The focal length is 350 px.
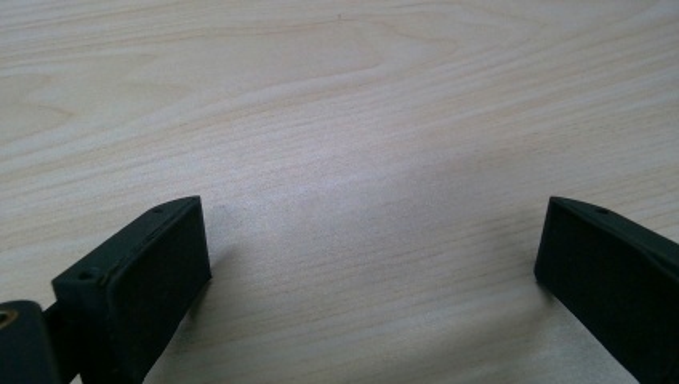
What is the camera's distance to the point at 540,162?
4.57 inches

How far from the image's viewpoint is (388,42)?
0.141m

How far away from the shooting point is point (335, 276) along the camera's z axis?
0.102 metres

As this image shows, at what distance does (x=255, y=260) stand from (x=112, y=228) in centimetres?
4.7

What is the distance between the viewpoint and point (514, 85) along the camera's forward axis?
5.17 inches

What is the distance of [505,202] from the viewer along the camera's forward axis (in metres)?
0.111

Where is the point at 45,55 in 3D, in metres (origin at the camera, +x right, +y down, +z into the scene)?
(-0.119, -0.056, 0.140)

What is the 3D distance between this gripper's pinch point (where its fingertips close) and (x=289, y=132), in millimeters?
41

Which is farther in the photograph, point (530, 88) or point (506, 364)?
point (530, 88)

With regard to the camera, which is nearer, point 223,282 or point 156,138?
point 223,282

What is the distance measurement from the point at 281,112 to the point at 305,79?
0.018 m

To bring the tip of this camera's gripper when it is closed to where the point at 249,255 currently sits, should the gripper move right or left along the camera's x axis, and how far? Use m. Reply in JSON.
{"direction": "left", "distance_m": 0.037}

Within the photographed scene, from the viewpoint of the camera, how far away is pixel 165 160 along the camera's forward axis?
118 mm

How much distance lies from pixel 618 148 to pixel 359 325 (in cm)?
10.6

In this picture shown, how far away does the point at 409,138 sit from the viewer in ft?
0.397

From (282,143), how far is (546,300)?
0.095m

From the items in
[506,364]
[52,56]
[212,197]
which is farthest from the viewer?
[52,56]

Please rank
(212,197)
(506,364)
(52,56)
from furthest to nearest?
1. (52,56)
2. (212,197)
3. (506,364)

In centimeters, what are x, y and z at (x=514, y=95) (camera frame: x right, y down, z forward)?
(6.5, -3.6, 12.9)

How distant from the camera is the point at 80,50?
141mm

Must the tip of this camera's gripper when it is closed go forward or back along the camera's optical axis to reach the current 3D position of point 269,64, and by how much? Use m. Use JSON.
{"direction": "forward", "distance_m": 0.023}

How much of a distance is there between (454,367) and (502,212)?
0.049 m

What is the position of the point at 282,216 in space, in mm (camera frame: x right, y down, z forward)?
(-18, 8, 110)

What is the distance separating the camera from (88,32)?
0.145 metres

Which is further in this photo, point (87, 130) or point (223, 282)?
point (87, 130)

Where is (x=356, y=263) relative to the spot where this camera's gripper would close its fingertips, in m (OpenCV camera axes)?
(-0.005, 0.014, -0.010)

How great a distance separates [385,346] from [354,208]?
4.1 cm
